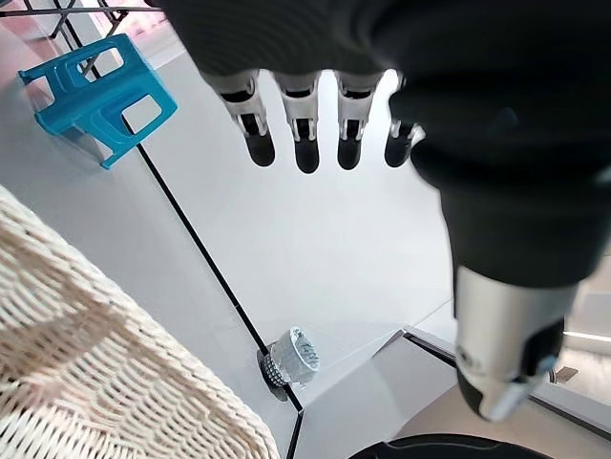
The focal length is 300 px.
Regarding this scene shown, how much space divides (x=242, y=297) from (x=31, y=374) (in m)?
1.67

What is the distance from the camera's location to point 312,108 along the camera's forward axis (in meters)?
0.15

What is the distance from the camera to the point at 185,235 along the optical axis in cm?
169.7

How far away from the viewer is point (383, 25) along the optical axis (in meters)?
0.06

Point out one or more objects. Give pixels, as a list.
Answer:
- blue plastic stool (100, 96)

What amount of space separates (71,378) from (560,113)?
0.930 ft

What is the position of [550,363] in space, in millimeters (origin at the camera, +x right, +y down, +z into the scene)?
(68, 34, 87)

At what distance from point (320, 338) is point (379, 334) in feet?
1.33

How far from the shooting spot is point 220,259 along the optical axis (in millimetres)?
1804

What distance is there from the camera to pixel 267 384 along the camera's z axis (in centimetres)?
158.8

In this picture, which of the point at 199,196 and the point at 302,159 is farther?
the point at 199,196

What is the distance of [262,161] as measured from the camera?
16.4 cm

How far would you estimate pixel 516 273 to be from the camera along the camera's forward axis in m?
0.07

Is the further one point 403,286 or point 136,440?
point 403,286

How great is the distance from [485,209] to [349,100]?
4.04 inches

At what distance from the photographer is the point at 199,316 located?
4.151ft

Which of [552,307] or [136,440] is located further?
[136,440]

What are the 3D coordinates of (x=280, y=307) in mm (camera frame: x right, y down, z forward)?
(-208, 388, 1882)
